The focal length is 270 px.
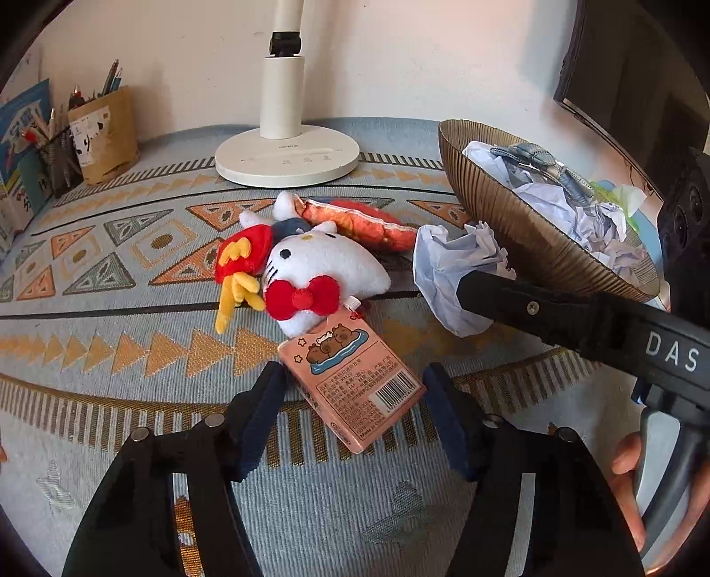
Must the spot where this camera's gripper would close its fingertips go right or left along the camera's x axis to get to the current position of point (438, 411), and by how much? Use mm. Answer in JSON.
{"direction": "right", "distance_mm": 33}

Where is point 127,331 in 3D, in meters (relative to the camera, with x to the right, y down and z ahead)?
(-0.135, 0.021, 0.122)

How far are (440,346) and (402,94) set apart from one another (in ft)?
1.164

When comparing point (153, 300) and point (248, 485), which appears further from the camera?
point (153, 300)

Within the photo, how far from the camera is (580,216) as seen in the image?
125mm

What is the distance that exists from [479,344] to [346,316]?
0.087 m

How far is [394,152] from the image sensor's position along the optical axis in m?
0.314

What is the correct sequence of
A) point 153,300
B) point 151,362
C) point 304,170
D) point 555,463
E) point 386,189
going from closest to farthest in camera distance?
point 555,463 < point 151,362 < point 153,300 < point 304,170 < point 386,189

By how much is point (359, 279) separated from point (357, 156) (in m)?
0.184

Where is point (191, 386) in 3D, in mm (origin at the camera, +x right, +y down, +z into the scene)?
(-79, 45, 113)

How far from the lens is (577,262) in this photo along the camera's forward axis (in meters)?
0.116

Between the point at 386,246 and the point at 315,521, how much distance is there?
0.493ft

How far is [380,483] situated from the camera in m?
0.099

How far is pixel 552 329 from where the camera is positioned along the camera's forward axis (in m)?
0.078

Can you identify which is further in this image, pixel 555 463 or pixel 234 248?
pixel 234 248

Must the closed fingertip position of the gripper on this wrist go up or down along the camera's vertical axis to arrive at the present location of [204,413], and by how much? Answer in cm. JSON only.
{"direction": "down", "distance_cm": 2.0}

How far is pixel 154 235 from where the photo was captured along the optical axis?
0.568 feet

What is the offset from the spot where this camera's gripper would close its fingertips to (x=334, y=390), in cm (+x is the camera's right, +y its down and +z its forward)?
(-0.6, 0.1, -3.0)

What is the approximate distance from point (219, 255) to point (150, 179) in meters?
0.211

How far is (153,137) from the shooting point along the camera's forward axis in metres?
0.273

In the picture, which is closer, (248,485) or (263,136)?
(248,485)

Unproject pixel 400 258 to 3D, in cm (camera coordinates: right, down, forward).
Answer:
(3.4, -2.6, 18.7)

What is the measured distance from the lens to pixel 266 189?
0.734 feet

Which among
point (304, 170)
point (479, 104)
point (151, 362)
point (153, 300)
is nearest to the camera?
point (151, 362)

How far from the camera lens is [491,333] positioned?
15.7cm

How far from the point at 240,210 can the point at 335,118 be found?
23.0 cm

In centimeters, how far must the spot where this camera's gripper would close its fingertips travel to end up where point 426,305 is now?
6.4
